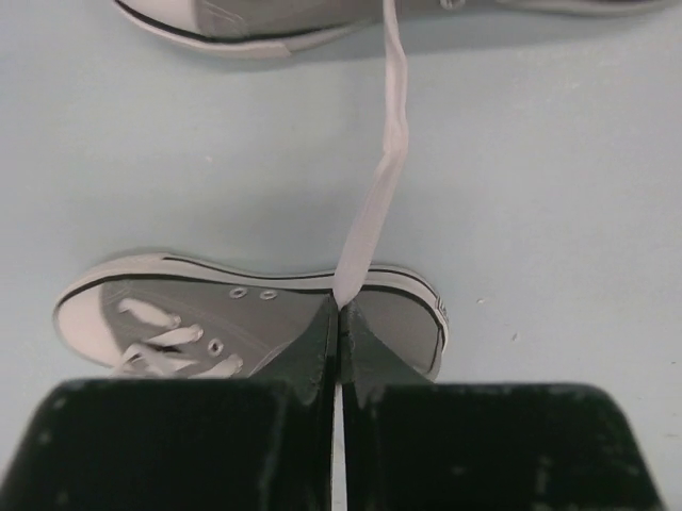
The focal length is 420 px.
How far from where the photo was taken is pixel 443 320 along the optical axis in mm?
212

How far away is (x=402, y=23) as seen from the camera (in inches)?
7.25

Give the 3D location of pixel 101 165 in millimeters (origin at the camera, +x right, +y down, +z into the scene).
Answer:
(-150, -58, 256)

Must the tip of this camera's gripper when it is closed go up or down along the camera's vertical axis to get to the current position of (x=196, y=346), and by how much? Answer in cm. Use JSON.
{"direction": "down", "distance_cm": 2.9}

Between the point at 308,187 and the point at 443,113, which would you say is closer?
the point at 443,113

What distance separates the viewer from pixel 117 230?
0.273 m

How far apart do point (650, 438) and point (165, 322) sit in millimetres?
286

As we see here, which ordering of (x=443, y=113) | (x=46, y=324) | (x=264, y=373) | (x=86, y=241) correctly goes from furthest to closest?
(x=46, y=324) > (x=86, y=241) > (x=443, y=113) > (x=264, y=373)

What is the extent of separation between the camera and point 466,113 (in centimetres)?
19.4

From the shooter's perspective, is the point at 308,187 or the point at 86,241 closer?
the point at 308,187

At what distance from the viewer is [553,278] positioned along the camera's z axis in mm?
216

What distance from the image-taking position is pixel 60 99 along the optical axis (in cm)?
24.4

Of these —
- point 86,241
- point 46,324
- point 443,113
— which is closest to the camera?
point 443,113

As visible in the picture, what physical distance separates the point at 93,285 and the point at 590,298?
0.929ft

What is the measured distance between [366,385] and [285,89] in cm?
17.7

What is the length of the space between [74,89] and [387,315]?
221 millimetres

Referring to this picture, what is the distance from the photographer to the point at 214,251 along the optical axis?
0.860 ft

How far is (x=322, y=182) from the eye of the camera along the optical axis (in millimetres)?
227

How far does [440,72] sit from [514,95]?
0.034m

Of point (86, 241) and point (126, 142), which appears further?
point (86, 241)

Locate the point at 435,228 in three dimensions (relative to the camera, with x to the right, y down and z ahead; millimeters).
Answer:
(48, -16, 222)

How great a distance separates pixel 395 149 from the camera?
0.205m

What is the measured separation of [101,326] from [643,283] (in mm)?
298

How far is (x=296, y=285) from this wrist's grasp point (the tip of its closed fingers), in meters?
0.084

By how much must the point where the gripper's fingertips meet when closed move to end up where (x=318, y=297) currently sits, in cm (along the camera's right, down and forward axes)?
(-1.1, 0.2, 6.1)

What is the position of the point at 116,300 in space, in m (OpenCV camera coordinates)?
(-0.131, 0.024, 0.238)

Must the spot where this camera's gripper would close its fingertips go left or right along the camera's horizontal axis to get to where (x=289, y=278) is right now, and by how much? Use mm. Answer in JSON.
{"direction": "left", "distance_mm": 31}
